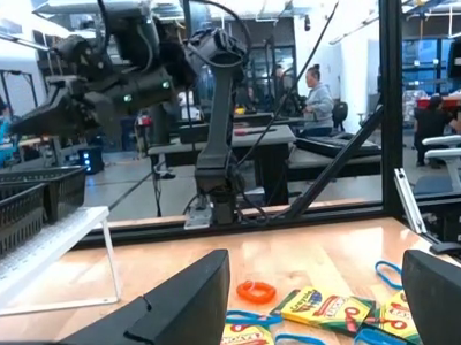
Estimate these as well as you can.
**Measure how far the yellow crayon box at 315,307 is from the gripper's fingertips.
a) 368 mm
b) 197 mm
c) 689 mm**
a

